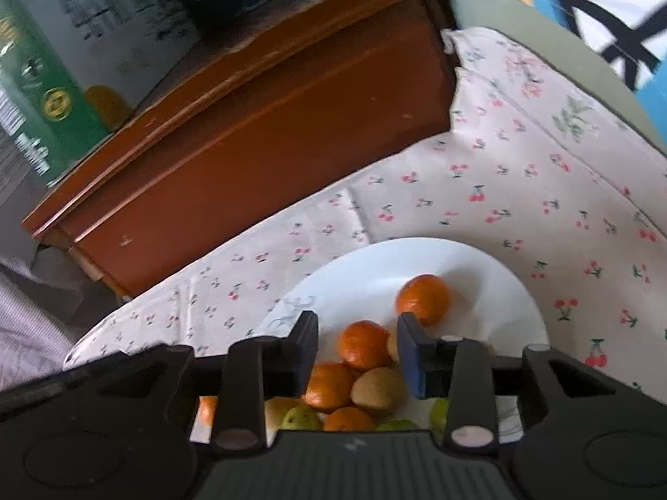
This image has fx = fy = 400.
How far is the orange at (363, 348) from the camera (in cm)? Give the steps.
Physical size ≈ 2.9 cm
Edge pixels: (361, 321), (365, 371)
Size in the image = √((365 − 361)² + (371 − 321)²) = 50 px
Depth = focal length × physical size / size in the image = 400 × 2.9 / 50 = 23.2 cm
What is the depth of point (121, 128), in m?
0.291
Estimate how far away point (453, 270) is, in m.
0.248
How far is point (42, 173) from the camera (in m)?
0.304
